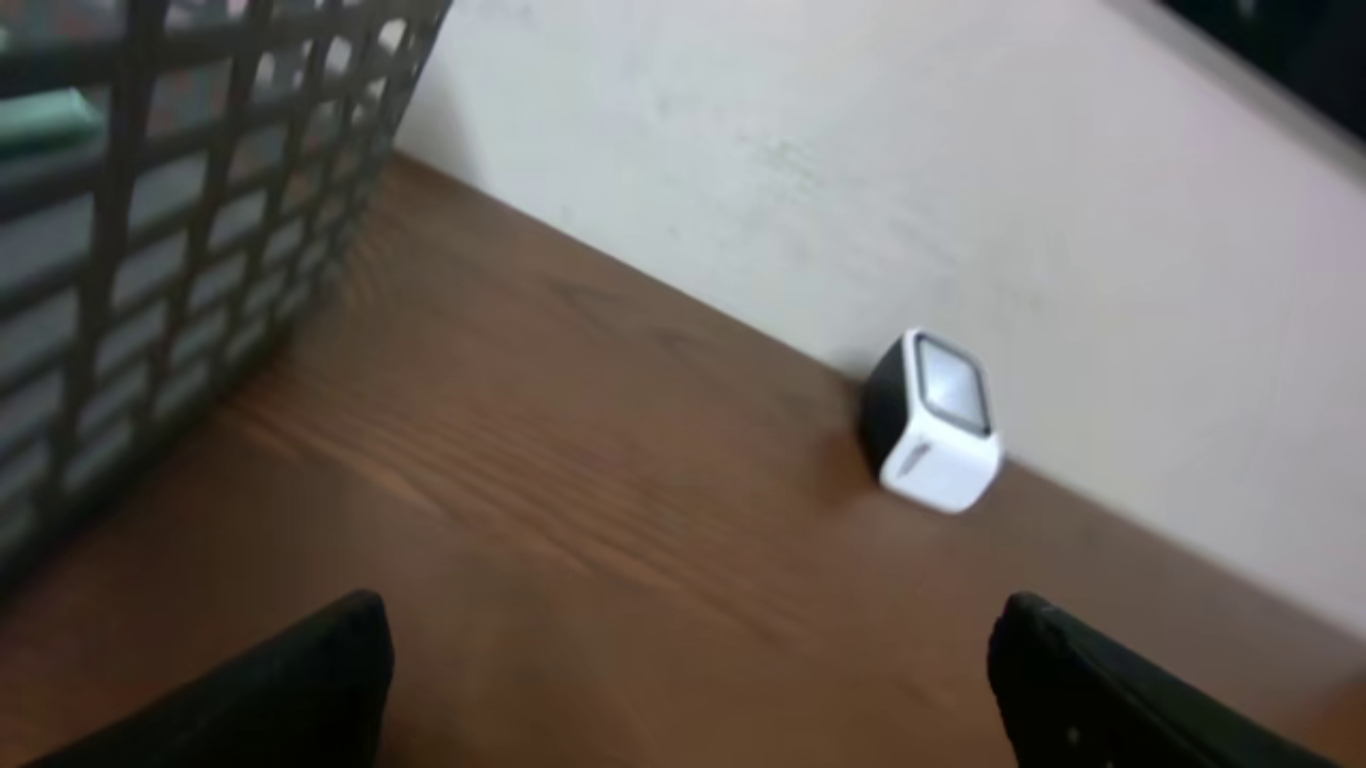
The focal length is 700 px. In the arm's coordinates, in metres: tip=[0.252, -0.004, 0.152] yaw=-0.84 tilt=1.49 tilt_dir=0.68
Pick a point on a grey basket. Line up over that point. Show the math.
Grey basket: pixel (178, 225)
Where the gripper would land: below the picture
Error right in the picture ≈ -0.120 m
Error up in the picture ≈ 0.098 m
Picture right, in the arm's axes = (cos(yaw), sin(yaw)) = (cos(-0.84), sin(-0.84)) = (0.667, -0.745)
Picture up, in the arm's axes = (-sin(yaw), cos(yaw)) = (0.745, 0.667)
Move = error right * picture right + error up * picture up = -0.120 * (0.667, -0.745) + 0.098 * (0.745, 0.667) = (-0.007, 0.155) m
Goal = tip + move = (0.252, -0.004) + (-0.007, 0.155) = (0.245, 0.151) m
Distance to move = sqrt((-0.007)^2 + 0.155^2) = 0.155 m
Already lined up (within 0.02 m)? 0.155 >= 0.02, so no
